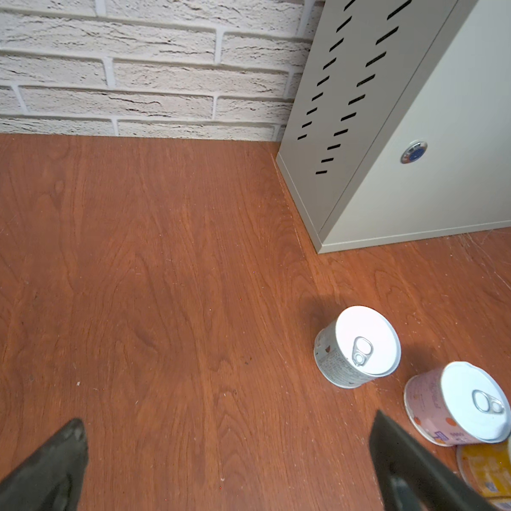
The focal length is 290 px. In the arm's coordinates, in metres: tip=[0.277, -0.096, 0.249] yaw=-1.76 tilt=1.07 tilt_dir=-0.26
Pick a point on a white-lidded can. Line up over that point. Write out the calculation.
White-lidded can: at (357, 348)
Going straight down, the gripper lands at: (196, 463)
Offset right in the picture ~ 0.168 m
Offset up in the picture ~ 0.096 m
Picture right, in the arm's axes = (cos(yaw), sin(yaw)) = (cos(-1.76), sin(-1.76)) = (-0.188, -0.982)
Picture up, in the arm's axes = (-sin(yaw), cos(yaw)) = (0.982, -0.188)
Move = offset right * picture right + offset up * picture up = 0.168 * (-0.188, -0.982) + 0.096 * (0.982, -0.188) = (0.063, -0.183) m
Target = tip + move = (0.277, -0.096) + (0.063, -0.183) = (0.340, -0.279) m
Length of the move = sqrt(0.063**2 + (-0.183)**2) = 0.194 m
Lined up before moving (within 0.02 m)? 0.194 >= 0.02, so no
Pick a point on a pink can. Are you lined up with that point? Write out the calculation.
Pink can: at (456, 405)
Going straight down, the gripper lands at: (196, 463)
Offset right in the picture ~ 0.264 m
Offset up in the picture ~ 0.045 m
Picture right, in the arm's axes = (cos(yaw), sin(yaw)) = (cos(-1.76), sin(-1.76)) = (-0.188, -0.982)
Picture up, in the arm's axes = (-sin(yaw), cos(yaw)) = (0.982, -0.188)
Move = offset right * picture right + offset up * picture up = 0.264 * (-0.188, -0.982) + 0.045 * (0.982, -0.188) = (-0.005, -0.268) m
Target = tip + move = (0.277, -0.096) + (-0.005, -0.268) = (0.272, -0.364) m
Length of the move = sqrt((-0.005)**2 + (-0.268)**2) = 0.268 m
Lined up (within 0.02 m)? 0.268 >= 0.02, so no
